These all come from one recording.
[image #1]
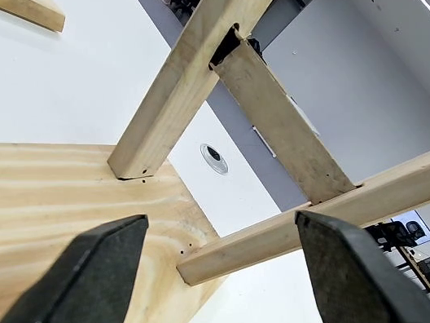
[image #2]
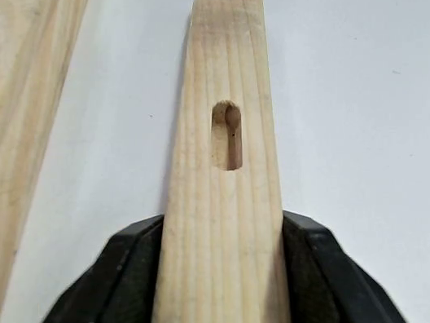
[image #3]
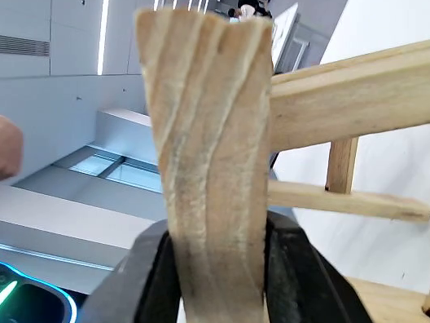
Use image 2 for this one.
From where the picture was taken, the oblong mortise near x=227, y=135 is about 109 millimetres away.
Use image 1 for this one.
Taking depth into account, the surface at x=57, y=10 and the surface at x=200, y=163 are 214 millimetres apart.
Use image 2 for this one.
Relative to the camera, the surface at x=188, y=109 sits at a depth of 104 millimetres.
